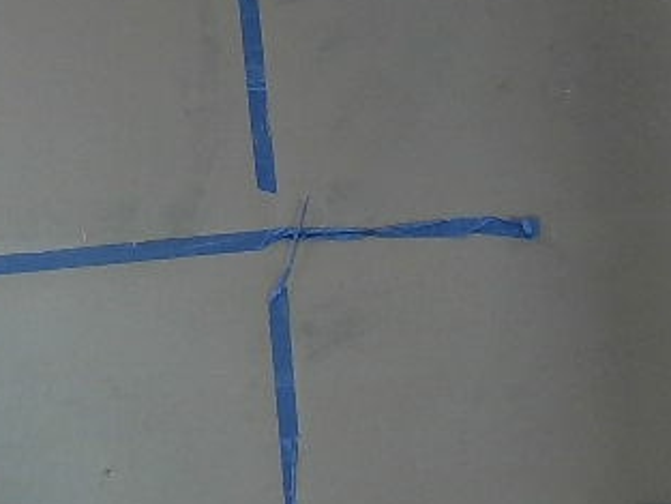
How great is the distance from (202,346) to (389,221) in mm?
113

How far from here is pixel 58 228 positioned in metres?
0.493

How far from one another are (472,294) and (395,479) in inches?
3.98

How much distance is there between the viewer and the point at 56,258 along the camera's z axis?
494mm

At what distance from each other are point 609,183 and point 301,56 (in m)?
0.170

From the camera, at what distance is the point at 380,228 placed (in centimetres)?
50.9

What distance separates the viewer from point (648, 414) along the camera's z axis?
0.529m

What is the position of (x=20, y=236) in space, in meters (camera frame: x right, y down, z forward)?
(-0.159, -0.007, 0.492)

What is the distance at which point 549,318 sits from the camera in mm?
521

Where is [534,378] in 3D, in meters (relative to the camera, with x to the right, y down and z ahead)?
(0.100, 0.063, 0.522)

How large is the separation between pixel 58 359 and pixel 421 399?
18.4 centimetres

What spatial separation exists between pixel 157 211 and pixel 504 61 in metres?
0.192

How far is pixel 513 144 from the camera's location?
0.513 metres

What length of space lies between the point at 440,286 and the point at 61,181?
199 mm

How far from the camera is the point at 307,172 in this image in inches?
19.83

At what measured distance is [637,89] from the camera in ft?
1.698

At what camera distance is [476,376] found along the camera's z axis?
51.9 centimetres

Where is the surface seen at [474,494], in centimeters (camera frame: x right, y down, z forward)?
(7.0, 12.2, 52.2)
